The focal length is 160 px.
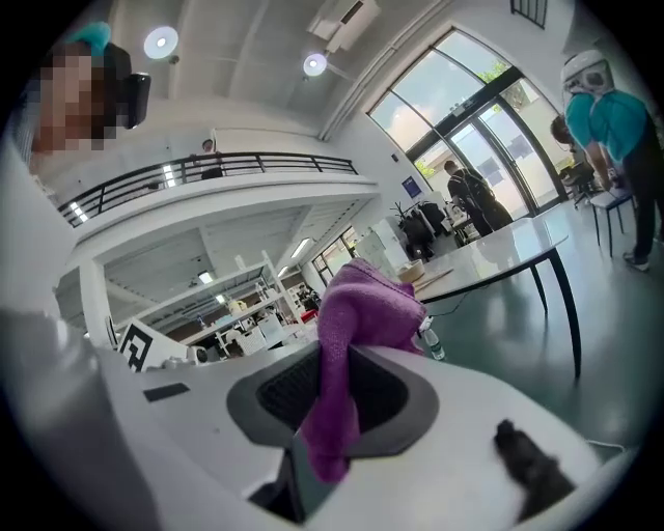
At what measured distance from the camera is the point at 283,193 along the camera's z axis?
2.172 meters

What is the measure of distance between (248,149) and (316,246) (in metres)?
4.028

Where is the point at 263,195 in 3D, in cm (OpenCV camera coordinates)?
(-100.8, -99.7, 196.4)

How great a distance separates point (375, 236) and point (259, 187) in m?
2.912

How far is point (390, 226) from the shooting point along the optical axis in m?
3.557

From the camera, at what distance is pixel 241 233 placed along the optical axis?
279.2cm

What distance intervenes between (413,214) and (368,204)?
1404mm

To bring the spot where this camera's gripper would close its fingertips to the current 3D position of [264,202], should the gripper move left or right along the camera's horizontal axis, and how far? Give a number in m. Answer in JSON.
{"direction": "left", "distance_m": 0.974}

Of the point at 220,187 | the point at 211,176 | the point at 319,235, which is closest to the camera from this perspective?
the point at 220,187

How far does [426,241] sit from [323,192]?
7.417 feet

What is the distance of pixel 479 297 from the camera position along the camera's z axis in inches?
55.21

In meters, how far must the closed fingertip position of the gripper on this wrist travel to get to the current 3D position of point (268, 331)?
2.054

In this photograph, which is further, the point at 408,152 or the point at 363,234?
the point at 363,234

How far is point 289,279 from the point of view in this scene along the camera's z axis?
5.912 m

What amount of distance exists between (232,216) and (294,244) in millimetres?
2738

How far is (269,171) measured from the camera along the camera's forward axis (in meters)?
2.468

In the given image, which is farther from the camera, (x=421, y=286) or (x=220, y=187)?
(x=220, y=187)

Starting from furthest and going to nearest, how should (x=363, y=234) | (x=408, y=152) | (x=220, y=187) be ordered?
(x=363, y=234) > (x=408, y=152) > (x=220, y=187)

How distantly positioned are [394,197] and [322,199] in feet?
6.486

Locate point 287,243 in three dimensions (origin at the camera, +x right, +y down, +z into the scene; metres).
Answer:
(-1.300, -0.650, 4.169)

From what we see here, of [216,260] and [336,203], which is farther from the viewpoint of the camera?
[336,203]

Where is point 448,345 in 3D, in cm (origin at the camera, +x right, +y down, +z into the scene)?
(99.2, 69.2, 111.3)

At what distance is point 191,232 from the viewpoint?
6.229ft

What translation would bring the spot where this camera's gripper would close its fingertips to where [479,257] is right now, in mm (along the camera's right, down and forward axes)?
(751, -100, 533)

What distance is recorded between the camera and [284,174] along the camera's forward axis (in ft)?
7.140

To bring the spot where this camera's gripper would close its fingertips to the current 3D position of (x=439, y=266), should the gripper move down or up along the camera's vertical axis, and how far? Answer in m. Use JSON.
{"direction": "up", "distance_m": 0.059}

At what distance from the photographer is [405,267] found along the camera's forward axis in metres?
1.099
